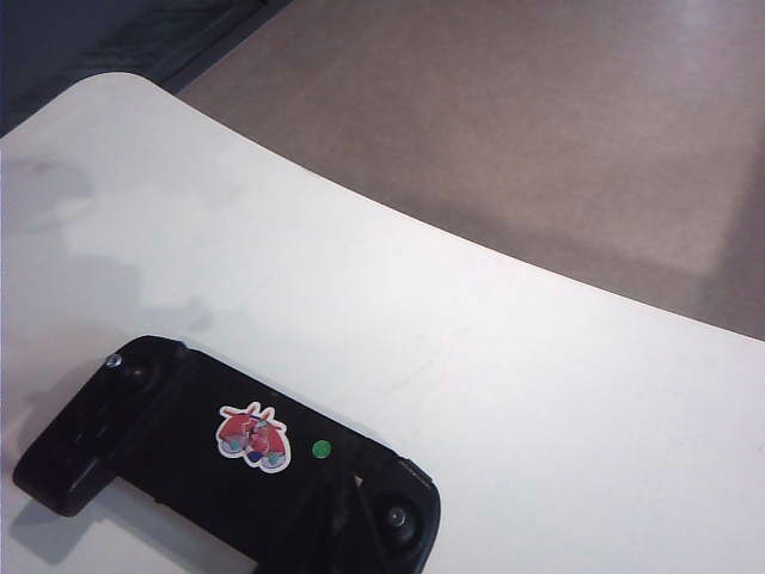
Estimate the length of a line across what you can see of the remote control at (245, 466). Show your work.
Actual span ≈ 21.5 cm
Edge pixels: (61, 410), (437, 525)
Apparent span = √((437 − 61)² + (525 − 410)²) = 393 px
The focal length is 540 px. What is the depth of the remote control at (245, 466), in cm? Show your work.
Depth = focal length × actual span / apparent span = 540 × 21.5 / 393 = 29.5 cm
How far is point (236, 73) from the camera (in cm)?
172.1
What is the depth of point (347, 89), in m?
1.677
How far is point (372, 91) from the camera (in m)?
1.668
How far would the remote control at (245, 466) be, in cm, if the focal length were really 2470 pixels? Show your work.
Depth = focal length × actual span / apparent span = 2470 × 21.5 / 393 = 135.1 cm
